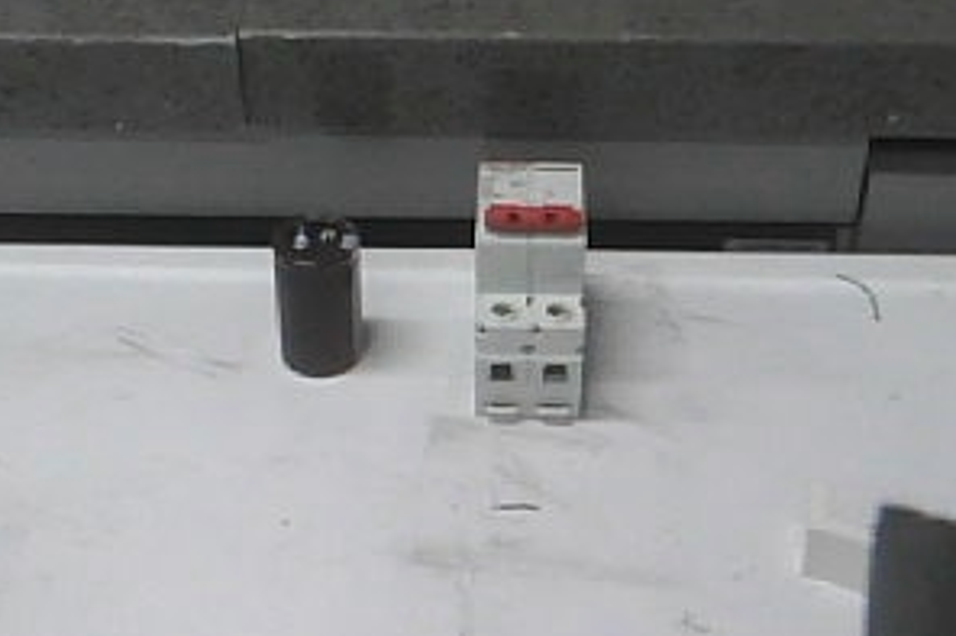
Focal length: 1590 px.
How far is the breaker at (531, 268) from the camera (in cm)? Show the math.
Real size: about 8.3 cm
Opposite edges: (531, 163), (531, 414)
Size in pixels = 414 - 163 = 251 px
Distance = focal length * real size / size in pixels = 1590 * 8.3 / 251 = 52.6 cm
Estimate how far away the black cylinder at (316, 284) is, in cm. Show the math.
Real size: about 5.6 cm
Opposite edges: (316, 221), (316, 376)
Size in pixels = 376 - 221 = 155 px
Distance = focal length * real size / size in pixels = 1590 * 5.6 / 155 = 57.4 cm
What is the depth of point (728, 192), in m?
0.593
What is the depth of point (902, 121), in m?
0.550
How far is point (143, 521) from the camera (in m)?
0.502
